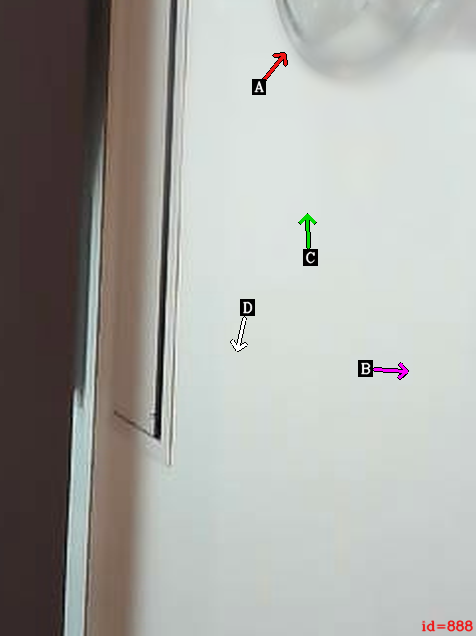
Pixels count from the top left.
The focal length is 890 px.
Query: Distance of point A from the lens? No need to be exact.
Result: about 19 inches
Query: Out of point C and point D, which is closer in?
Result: point C
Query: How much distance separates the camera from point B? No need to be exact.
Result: about 16 inches
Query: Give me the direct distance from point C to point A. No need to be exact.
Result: about 4 inches
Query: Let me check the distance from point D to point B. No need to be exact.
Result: about 7 inches
